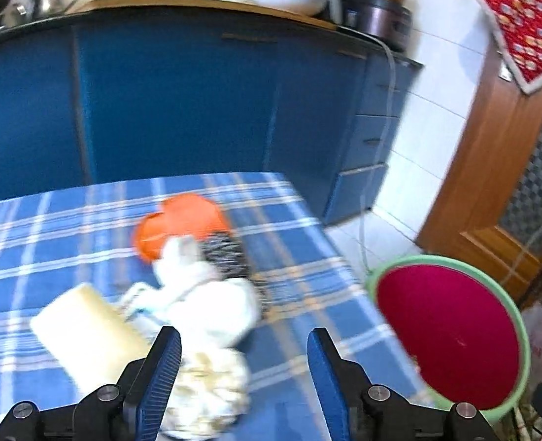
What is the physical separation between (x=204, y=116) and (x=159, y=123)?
10.6 cm

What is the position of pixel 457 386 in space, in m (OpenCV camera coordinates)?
(0.296, 0.241, 0.350)

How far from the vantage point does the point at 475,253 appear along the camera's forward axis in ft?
3.550

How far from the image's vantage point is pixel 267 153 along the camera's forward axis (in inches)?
32.82

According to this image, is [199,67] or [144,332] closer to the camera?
[144,332]

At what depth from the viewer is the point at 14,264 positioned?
222 mm

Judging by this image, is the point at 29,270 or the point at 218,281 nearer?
the point at 218,281

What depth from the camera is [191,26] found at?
49.1 cm

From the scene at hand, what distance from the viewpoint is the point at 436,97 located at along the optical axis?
1.088 metres

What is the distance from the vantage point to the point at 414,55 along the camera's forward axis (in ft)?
3.549

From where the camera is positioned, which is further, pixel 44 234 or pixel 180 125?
pixel 180 125

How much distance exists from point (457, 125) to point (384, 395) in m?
1.324

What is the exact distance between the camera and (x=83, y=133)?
0.470 meters

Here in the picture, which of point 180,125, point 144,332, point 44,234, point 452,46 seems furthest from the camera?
point 452,46

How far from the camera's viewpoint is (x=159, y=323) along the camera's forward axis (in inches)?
7.43

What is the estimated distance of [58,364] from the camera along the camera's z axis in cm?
16.0

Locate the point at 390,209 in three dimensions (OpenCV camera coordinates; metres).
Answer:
(0.600, -0.065, 1.439)

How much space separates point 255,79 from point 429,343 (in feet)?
2.134

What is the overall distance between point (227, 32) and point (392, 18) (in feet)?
2.387

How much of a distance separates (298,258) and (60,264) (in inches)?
9.13

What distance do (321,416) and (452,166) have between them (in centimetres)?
122.7

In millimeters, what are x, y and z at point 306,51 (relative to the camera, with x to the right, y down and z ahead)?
(100, -446, 709)

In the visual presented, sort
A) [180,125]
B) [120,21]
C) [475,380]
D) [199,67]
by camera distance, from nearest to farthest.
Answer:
[475,380] < [120,21] < [199,67] < [180,125]
